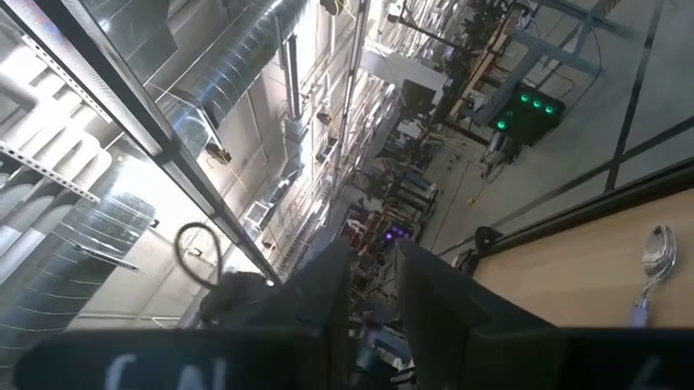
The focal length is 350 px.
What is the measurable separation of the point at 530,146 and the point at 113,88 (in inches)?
135.91

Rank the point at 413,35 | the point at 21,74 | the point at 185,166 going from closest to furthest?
the point at 21,74, the point at 185,166, the point at 413,35

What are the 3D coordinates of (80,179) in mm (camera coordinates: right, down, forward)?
(-1576, -92, 2077)

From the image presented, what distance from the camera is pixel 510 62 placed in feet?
11.390

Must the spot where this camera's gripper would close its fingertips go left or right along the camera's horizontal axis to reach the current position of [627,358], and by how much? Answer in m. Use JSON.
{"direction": "right", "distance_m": 0.018}

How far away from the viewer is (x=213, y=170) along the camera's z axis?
12.152 ft

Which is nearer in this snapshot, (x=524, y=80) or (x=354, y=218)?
(x=524, y=80)

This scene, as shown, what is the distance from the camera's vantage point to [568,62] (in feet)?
9.591

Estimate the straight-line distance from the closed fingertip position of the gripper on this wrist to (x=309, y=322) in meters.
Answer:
0.054

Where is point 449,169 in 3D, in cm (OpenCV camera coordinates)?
(140.7, -34.3, 478.8)

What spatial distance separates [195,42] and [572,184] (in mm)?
2946

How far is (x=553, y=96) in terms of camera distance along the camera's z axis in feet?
11.101

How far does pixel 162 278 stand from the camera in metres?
3.531

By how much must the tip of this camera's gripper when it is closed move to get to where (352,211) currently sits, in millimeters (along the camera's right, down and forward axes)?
(89, 217, 4796)

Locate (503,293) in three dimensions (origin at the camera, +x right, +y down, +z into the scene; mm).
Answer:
(274, 171, 609)

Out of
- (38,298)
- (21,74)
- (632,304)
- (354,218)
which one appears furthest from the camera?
(354,218)

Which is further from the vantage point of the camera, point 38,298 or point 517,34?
point 517,34

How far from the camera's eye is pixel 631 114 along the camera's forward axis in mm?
2051

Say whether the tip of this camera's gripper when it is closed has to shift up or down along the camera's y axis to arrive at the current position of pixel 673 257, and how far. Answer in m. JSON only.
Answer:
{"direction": "down", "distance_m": 0.039}

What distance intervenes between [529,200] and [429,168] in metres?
2.061

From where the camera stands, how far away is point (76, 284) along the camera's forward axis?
2211 millimetres

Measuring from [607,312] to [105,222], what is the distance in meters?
2.623

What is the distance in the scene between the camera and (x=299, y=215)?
4.956 m

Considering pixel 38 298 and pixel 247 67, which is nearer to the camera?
pixel 38 298

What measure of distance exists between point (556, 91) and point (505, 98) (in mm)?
553

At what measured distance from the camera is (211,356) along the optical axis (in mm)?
36

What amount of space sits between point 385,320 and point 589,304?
232 mm
